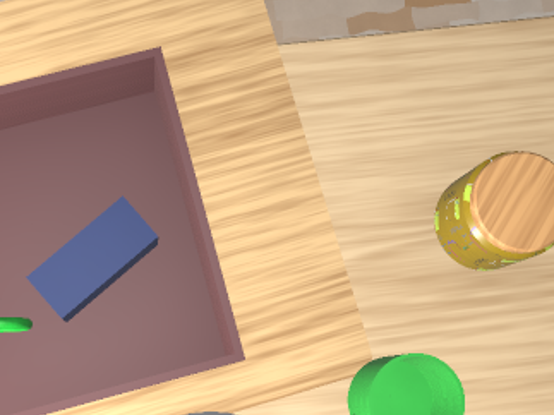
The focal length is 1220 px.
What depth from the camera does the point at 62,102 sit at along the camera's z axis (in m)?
1.038

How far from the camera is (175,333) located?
106.3cm

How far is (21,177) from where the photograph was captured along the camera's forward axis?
106.9 cm

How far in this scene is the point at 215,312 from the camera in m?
1.054

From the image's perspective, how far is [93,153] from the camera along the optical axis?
107.9cm

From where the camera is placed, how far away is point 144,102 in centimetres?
109.0

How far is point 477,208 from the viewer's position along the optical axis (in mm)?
977

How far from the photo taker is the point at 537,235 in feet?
3.212
